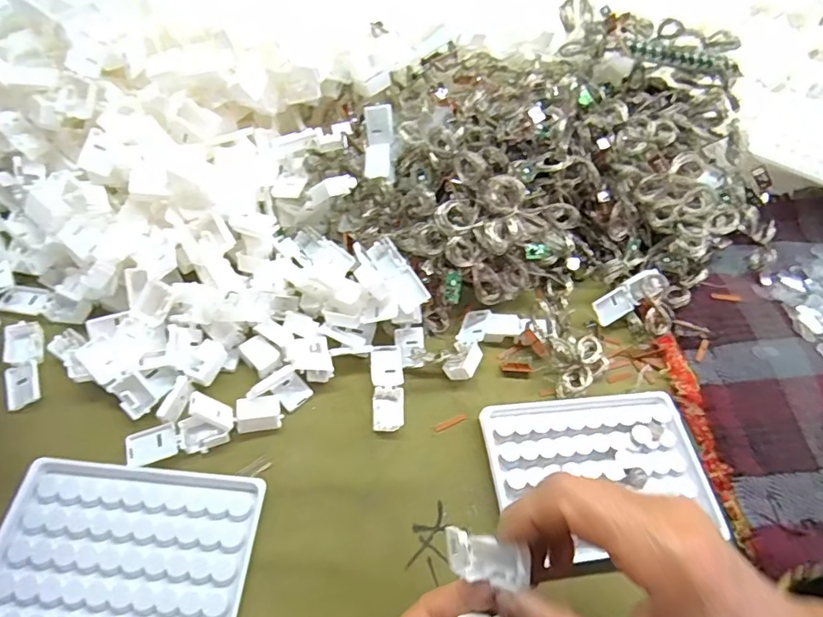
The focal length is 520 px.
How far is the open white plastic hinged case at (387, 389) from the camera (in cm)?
33.2
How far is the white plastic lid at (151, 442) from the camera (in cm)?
29.7
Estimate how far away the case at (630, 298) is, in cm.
37.9
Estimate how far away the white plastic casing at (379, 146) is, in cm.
36.2
